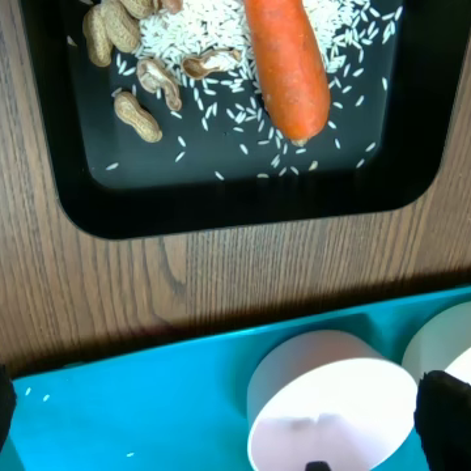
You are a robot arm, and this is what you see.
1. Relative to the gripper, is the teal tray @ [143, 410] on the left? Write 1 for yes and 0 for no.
1
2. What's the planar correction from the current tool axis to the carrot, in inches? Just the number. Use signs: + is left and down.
[-1.3, -2.4]
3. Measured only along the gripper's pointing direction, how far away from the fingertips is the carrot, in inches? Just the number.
5.2
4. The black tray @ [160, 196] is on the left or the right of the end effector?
left
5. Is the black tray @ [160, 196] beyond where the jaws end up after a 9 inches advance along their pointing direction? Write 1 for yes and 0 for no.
0
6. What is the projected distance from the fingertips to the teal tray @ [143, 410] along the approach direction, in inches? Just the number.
5.7
